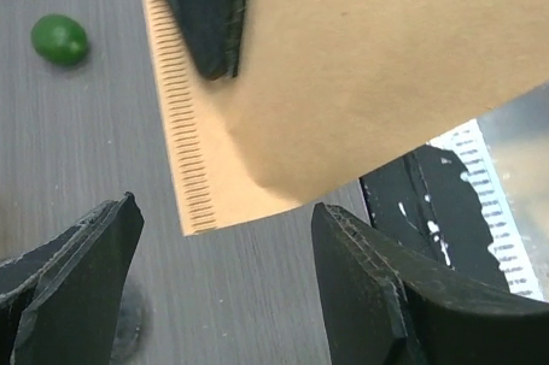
Prompt: If someone denied that the small green fruit near 60,40 is nearer the camera than the filter, would they be right or wrong?
Response: right

Prompt: For the small green fruit near 60,40 and the filter to be equally far from the camera by moving only the small green fruit near 60,40, should the small green fruit near 60,40 go away from the camera or toward the camera?
Response: toward the camera

Prompt: Would a left-to-right scan of this photo reach the filter before the small green fruit near 60,40?
Response: no

Prompt: When the filter is dragged toward the photo's centre, which side of it leads, left or right?
Response: left

